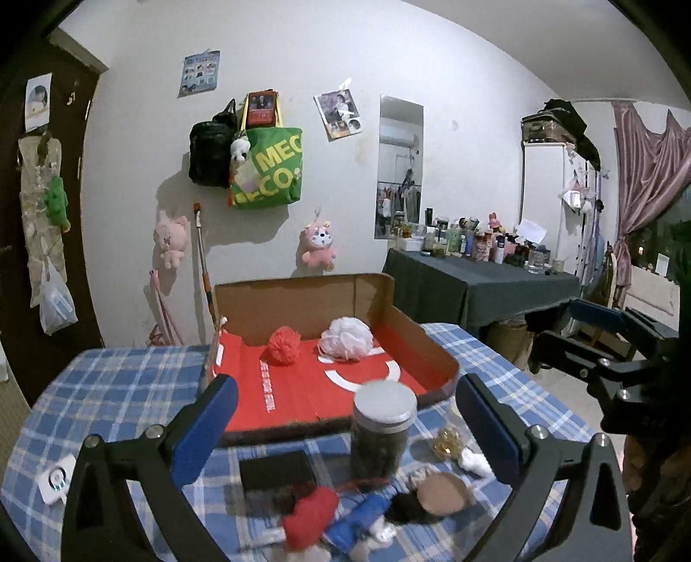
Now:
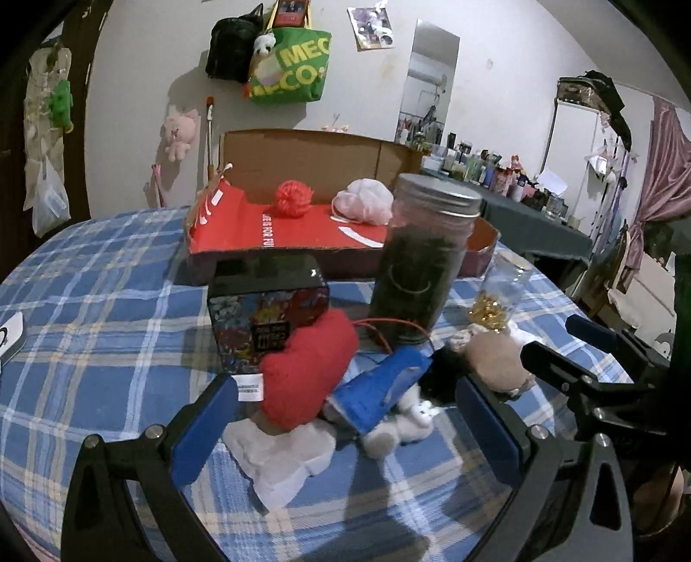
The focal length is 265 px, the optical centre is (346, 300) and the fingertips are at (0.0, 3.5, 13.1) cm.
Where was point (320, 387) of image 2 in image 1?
[317, 531]
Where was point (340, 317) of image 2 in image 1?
[326, 491]
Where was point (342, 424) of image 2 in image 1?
[333, 546]
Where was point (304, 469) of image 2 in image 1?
out of view
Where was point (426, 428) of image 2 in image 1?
[386, 543]
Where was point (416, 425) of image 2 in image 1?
[379, 543]
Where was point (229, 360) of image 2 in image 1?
[260, 512]
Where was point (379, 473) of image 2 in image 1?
out of view
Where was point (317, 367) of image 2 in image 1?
[314, 523]
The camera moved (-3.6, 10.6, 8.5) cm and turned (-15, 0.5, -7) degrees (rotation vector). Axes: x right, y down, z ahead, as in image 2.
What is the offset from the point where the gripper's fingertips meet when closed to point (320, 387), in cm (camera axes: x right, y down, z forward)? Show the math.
Same point in image 1: (317, 531)
Lens distortion: too large to triangulate
Estimated depth ≈ 13.1 cm
Right of the camera ≈ -1.4 cm
Down from the camera ≈ 4.5 cm
Offset = (right, down, depth) − fingertips = (-1.4, 4.5, 13.1) − (0.0, 3.5, 13.1) = (-1.4, 1.0, 0.0) cm
Between the fingers? yes
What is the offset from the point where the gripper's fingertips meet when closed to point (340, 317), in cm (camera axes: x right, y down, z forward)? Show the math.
Same point in image 1: (326, 491)
Lens distortion: too large to triangulate
Estimated depth ≈ 15.3 cm
Right of the camera = (x − centre x) × depth ÷ focal length = (340 − 346) × 15.3 ÷ 265 = -0.3 cm
Down from the camera = (y − centre y) × depth ÷ focal length = (317 − 300) × 15.3 ÷ 265 = 1.0 cm
Offset = (right, down, depth) − fingertips = (-0.3, 1.0, 15.3) − (0.0, 3.5, 13.1) = (-0.3, -2.5, 2.2) cm
Between the fingers? no
